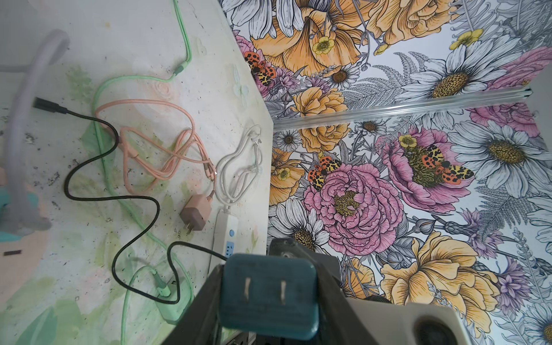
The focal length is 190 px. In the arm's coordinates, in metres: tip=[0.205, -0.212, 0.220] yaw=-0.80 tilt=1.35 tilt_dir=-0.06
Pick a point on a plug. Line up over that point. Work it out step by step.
Plug: pixel (268, 294)
Where the gripper would land: (11, 256)
Error right in the picture ≈ -0.017 m, after correcting for the viewing angle (in raw pixels, the point is right of the landing spot)
Error up in the picture ≈ 0.000 m
Picture right, in the arm's axes = (cos(yaw), sin(yaw)) = (cos(-0.80), sin(-0.80)) = (0.697, -0.717)
Picture up, in the arm's axes = (-sin(yaw), cos(yaw)) = (0.717, 0.697)
Move = error right × picture right + error up × picture up = -0.017 × (0.697, -0.717) + 0.000 × (0.717, 0.697) = (-0.012, 0.012) m
Goal = tip + move = (0.205, -0.212) + (-0.012, 0.012) = (0.193, -0.200) m
Distance to move = √((-0.012)² + 0.012²) = 0.017 m
Lined up already (within 0.02 m)? 0.017 < 0.02, so yes
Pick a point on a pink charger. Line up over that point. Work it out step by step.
Pink charger: pixel (194, 213)
Where the gripper would land: (11, 256)
Error right in the picture ≈ 0.180 m
Error up in the picture ≈ 0.036 m
Picture right, in the arm's axes = (cos(yaw), sin(yaw)) = (cos(-0.80), sin(-0.80)) = (0.697, -0.717)
Picture up, in the arm's axes = (-sin(yaw), cos(yaw)) = (0.717, 0.697)
Move = error right × picture right + error up × picture up = 0.180 × (0.697, -0.717) + 0.036 × (0.717, 0.697) = (0.151, -0.104) m
Goal = tip + move = (0.205, -0.212) + (0.151, -0.104) = (0.356, -0.316) m
Distance to move = √(0.151² + (-0.104)²) = 0.183 m
Lined up already (within 0.02 m)? 0.183 ≥ 0.02, so no
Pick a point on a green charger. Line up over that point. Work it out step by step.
Green charger: pixel (170, 312)
Where the gripper would land: (11, 256)
Error right in the picture ≈ 0.154 m
Error up in the picture ≈ -0.090 m
Picture right, in the arm's axes = (cos(yaw), sin(yaw)) = (cos(-0.80), sin(-0.80)) = (0.697, -0.717)
Picture up, in the arm's axes = (-sin(yaw), cos(yaw)) = (0.717, 0.697)
Move = error right × picture right + error up × picture up = 0.154 × (0.697, -0.717) + (-0.090) × (0.717, 0.697) = (0.043, -0.173) m
Goal = tip + move = (0.205, -0.212) + (0.043, -0.173) = (0.248, -0.385) m
Distance to move = √(0.043² + (-0.173)²) = 0.178 m
Lined up already (within 0.02 m)? 0.178 ≥ 0.02, so no
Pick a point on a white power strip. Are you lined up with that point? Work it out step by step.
White power strip: pixel (227, 232)
Where the gripper would land: (11, 256)
Error right in the picture ≈ 0.285 m
Error up in the picture ≈ 0.002 m
Picture right, in the arm's axes = (cos(yaw), sin(yaw)) = (cos(-0.80), sin(-0.80)) = (0.697, -0.717)
Picture up, in the arm's axes = (-sin(yaw), cos(yaw)) = (0.717, 0.697)
Move = error right × picture right + error up × picture up = 0.285 × (0.697, -0.717) + 0.002 × (0.717, 0.697) = (0.200, -0.203) m
Goal = tip + move = (0.205, -0.212) + (0.200, -0.203) = (0.405, -0.415) m
Distance to move = √(0.200² + (-0.203)²) = 0.285 m
Lined up (within 0.02 m)? 0.285 ≥ 0.02, so no
